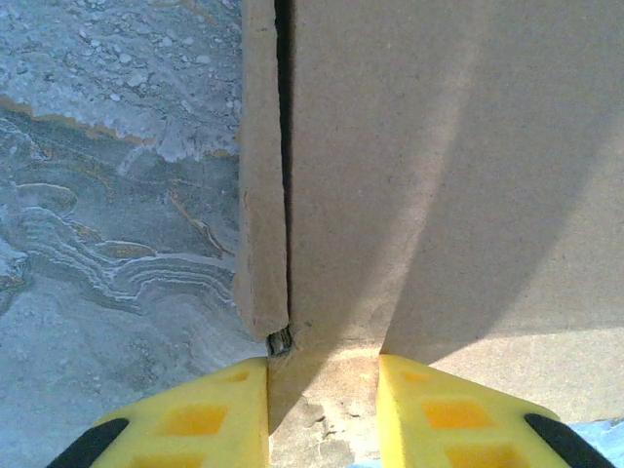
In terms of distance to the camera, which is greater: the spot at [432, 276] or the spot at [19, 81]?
the spot at [19, 81]
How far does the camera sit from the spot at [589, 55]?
10.2 cm
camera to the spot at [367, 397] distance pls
9.8 cm
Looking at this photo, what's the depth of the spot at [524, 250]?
10.0 cm
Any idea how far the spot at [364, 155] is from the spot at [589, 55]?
7.1 cm
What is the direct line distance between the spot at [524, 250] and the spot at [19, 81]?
15.5 cm
